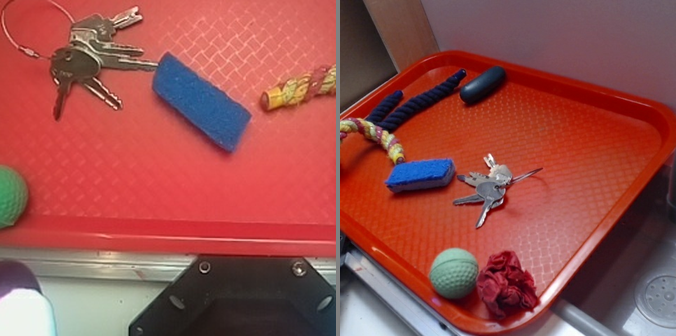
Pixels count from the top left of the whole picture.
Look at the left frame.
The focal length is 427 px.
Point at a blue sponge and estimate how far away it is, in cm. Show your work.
Pixel: (202, 100)
Edge pixels: (186, 120), (212, 85)
Apparent size = √((212 − 186)² + (120 − 85)²) = 44 px
True size ≈ 2.9 cm
Depth = focal length × true size / apparent size = 427 × 2.9 / 44 = 28.1 cm
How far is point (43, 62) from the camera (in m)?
0.298
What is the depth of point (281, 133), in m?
0.290
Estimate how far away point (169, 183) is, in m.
0.288
